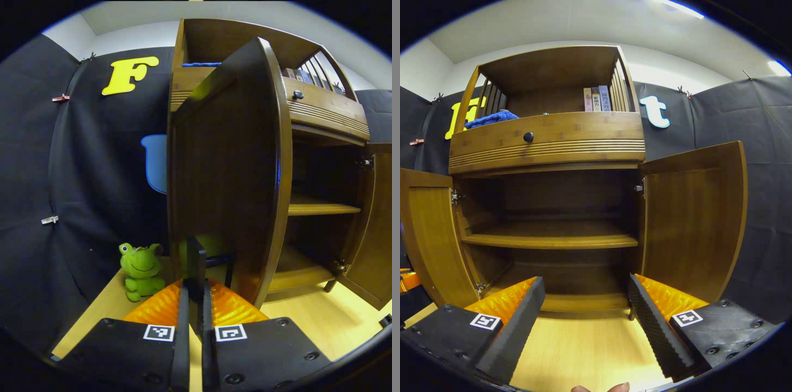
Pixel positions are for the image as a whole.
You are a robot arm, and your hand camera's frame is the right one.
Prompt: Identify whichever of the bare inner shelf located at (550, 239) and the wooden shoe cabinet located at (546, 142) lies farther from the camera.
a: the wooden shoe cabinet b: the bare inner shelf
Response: b

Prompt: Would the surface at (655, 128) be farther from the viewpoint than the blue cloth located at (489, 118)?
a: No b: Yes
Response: b

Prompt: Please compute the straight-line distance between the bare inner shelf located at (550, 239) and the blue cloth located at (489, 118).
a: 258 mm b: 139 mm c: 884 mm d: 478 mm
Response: d

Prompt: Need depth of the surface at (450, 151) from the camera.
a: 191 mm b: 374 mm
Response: b

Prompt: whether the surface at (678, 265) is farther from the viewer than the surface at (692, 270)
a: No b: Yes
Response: b

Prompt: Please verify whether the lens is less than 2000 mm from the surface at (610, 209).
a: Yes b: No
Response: a

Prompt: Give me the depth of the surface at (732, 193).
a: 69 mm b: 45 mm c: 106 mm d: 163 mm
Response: d

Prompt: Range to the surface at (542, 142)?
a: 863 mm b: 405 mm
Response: b

